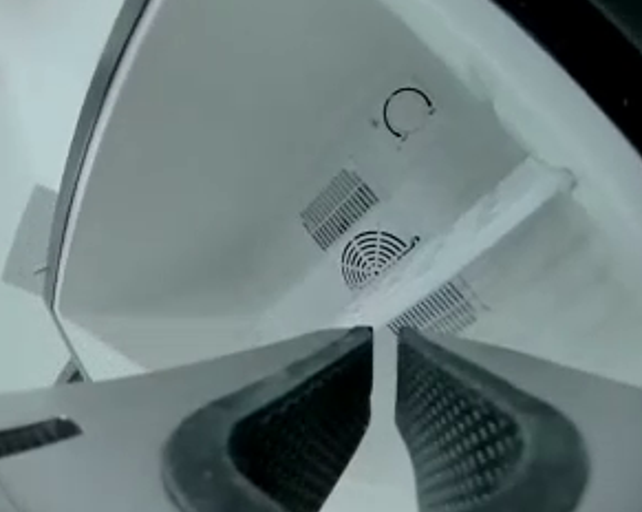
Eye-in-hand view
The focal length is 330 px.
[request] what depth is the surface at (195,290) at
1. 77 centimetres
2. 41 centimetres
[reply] 2. 41 centimetres
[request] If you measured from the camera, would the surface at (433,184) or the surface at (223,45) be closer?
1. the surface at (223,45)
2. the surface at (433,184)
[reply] 1. the surface at (223,45)
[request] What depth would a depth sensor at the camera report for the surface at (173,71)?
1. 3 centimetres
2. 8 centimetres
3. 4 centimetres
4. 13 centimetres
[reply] 4. 13 centimetres
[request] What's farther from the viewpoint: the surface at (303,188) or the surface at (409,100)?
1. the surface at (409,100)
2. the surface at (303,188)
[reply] 2. the surface at (303,188)
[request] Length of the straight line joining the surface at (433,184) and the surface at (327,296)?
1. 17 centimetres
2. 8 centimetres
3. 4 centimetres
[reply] 1. 17 centimetres
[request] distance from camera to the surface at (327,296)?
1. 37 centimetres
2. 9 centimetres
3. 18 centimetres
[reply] 1. 37 centimetres
